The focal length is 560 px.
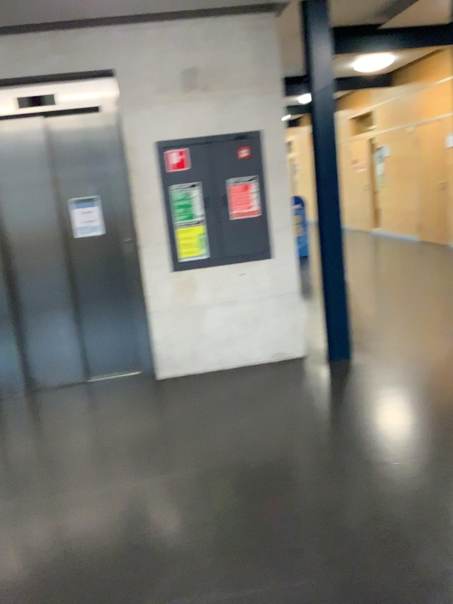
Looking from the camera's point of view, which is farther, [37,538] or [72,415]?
[72,415]

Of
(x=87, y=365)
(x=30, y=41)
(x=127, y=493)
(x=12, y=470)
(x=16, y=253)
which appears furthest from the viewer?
(x=87, y=365)

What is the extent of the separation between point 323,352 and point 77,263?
206cm

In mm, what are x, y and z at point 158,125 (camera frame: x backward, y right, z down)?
(-4031, -493, -1284)

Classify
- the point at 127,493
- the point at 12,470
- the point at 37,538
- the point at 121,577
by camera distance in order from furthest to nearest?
the point at 12,470, the point at 127,493, the point at 37,538, the point at 121,577

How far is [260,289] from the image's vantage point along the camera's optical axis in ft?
14.3

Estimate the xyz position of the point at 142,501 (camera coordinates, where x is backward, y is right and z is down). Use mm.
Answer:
(-2656, -396, 944)

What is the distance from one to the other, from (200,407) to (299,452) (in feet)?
3.04

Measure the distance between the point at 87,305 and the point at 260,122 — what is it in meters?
1.95

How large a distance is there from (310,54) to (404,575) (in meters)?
3.28

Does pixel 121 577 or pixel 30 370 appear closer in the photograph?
pixel 121 577

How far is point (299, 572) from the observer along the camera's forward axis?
2.08m

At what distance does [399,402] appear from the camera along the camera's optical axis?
133 inches

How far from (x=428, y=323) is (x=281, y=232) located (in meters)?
1.47

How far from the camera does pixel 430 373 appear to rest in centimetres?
374

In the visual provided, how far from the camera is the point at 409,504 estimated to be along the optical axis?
7.87ft

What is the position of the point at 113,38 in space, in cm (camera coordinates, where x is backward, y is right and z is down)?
(-385, -78, -183)

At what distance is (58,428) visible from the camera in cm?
360

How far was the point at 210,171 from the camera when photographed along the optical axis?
412 centimetres

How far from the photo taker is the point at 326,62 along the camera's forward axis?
3.89 meters

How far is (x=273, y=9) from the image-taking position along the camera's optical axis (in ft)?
12.8

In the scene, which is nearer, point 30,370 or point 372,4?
point 372,4

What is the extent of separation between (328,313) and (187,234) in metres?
1.22
